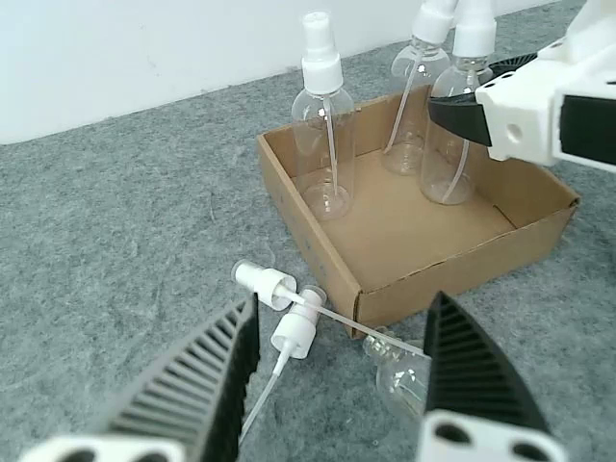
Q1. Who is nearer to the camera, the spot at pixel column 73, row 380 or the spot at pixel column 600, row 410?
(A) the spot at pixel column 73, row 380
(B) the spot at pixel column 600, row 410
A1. B

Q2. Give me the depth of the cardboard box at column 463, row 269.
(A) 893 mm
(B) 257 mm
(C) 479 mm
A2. B

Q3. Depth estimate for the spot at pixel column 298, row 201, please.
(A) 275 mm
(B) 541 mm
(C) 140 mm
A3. A

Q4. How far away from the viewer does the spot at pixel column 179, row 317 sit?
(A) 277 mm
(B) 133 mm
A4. A

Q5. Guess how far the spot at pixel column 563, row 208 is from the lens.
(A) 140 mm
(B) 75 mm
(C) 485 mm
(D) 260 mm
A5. D

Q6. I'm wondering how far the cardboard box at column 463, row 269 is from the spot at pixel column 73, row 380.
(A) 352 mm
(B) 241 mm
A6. B

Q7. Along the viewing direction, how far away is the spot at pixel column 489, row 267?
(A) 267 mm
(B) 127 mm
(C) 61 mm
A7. A

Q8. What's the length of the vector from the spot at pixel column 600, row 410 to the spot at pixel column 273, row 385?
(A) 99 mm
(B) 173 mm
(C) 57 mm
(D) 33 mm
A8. B

